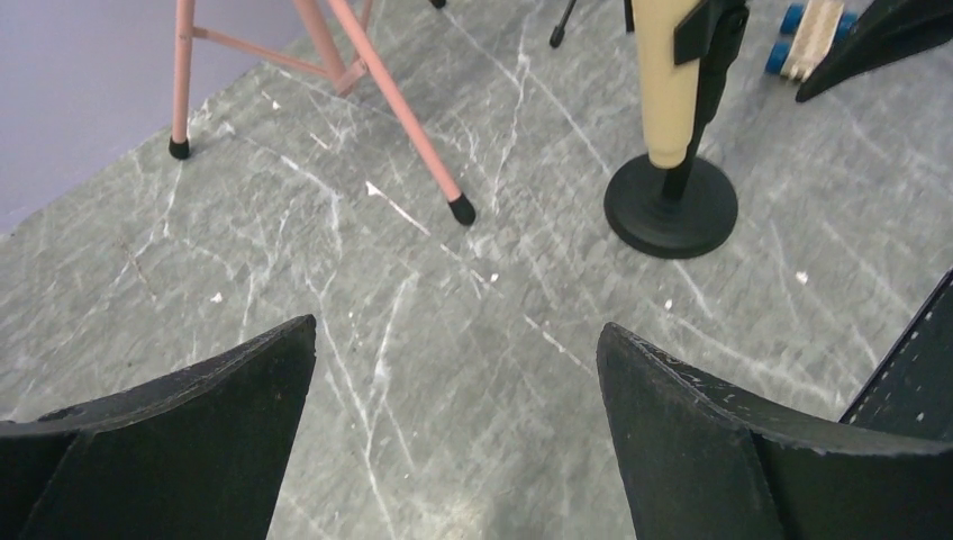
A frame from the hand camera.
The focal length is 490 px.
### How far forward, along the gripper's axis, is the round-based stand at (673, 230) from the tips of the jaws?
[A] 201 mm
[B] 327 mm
[A]

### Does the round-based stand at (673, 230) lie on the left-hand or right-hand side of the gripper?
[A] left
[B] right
[B]

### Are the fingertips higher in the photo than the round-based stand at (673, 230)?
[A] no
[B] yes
[A]

